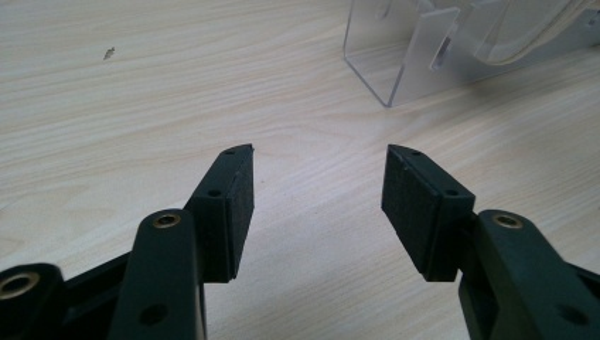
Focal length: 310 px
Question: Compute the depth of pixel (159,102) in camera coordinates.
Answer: Depth: 207 mm.

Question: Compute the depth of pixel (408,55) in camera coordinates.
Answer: Depth: 180 mm.

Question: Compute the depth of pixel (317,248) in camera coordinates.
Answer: Depth: 153 mm.

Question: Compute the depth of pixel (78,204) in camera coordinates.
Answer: Depth: 161 mm.

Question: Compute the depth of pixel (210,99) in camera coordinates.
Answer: Depth: 211 mm.

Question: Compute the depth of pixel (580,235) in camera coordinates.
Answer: Depth: 164 mm.

